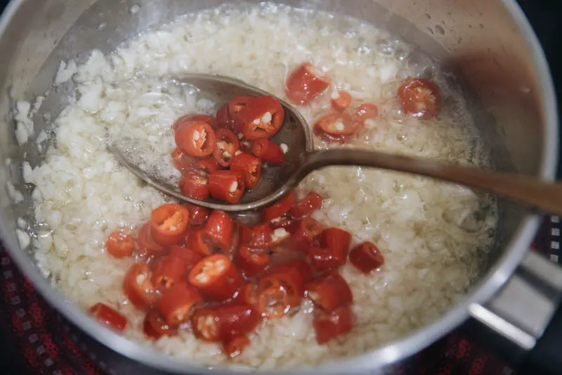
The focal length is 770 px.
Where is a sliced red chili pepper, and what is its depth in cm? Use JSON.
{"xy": [224, 321], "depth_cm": 23.9}
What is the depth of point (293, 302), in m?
0.248
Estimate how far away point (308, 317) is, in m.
0.249
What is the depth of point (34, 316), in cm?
25.7
